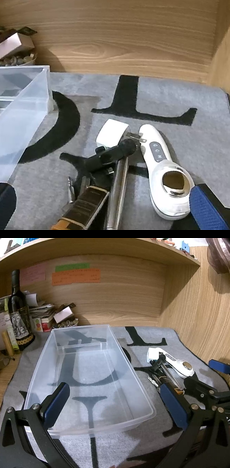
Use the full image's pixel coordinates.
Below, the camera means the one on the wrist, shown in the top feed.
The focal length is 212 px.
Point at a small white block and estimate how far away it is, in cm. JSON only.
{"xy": [112, 132], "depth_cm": 25.0}
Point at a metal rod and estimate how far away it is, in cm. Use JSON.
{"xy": [119, 192], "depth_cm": 20.2}
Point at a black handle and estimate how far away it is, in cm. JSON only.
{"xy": [114, 152], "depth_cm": 23.4}
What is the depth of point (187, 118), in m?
0.325
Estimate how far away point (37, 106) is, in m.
0.293
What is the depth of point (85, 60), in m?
0.491
